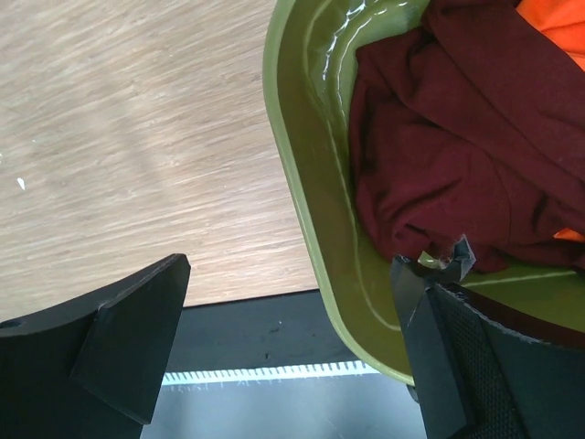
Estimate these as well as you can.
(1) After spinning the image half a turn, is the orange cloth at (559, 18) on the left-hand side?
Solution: yes
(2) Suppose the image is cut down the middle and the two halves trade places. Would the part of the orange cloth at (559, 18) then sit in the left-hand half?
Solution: yes
